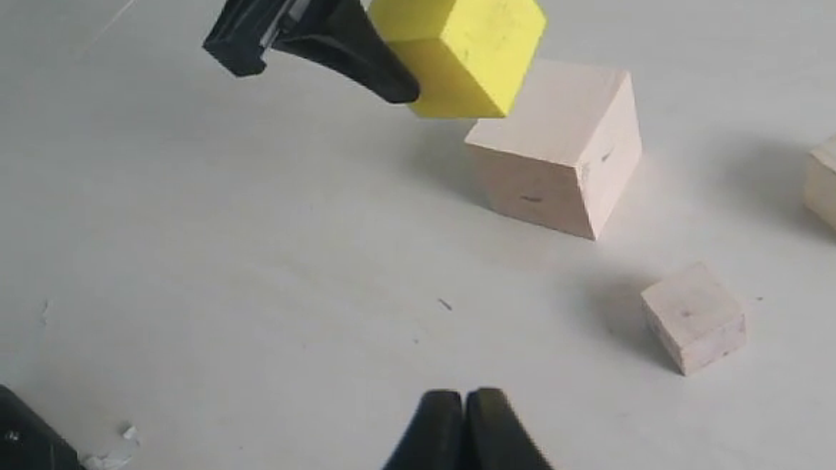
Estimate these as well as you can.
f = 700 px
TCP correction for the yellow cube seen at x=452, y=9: left 0 centimeters, then up 6 centimeters
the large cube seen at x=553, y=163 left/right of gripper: right
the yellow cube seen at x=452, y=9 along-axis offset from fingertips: 23 centimeters
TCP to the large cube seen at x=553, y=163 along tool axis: 31 centimeters
